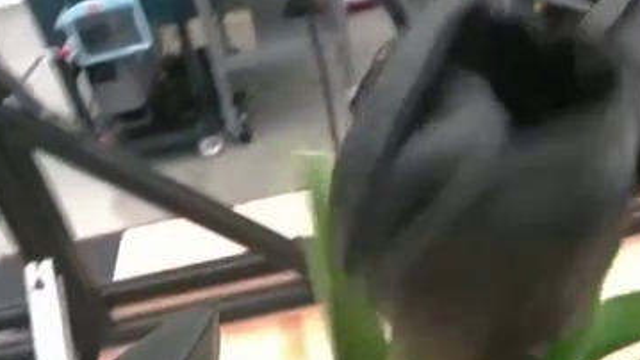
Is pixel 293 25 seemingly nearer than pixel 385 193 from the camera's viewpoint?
No

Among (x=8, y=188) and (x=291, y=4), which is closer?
(x=8, y=188)

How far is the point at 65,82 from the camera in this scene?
2441 millimetres

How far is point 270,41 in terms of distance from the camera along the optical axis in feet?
9.39

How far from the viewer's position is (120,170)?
41.1 centimetres

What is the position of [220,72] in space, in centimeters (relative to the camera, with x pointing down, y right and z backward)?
(-48.3, -45.6, -259.9)

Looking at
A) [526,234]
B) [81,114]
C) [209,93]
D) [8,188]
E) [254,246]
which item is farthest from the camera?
[209,93]

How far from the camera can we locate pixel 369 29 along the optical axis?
354.7 cm

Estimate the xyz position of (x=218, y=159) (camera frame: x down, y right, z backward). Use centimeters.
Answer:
(-9.0, -46.0, -255.7)

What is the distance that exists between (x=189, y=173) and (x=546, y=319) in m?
2.49

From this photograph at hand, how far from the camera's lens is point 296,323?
0.49 meters

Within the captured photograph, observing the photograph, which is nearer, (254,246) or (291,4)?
(254,246)

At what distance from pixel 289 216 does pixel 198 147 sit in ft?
7.05

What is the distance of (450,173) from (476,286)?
0.048 ft

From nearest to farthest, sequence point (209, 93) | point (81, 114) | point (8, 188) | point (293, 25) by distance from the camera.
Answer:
point (8, 188) < point (81, 114) < point (209, 93) < point (293, 25)

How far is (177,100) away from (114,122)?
1.036 feet

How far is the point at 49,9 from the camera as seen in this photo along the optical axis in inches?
89.04

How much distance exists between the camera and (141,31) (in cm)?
231.7

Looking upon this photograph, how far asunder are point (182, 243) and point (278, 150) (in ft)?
6.38

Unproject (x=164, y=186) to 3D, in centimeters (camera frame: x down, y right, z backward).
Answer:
(0.5, -11.8, -42.8)

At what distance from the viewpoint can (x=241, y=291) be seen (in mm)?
510

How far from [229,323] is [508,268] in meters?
0.46

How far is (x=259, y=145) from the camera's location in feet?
8.56
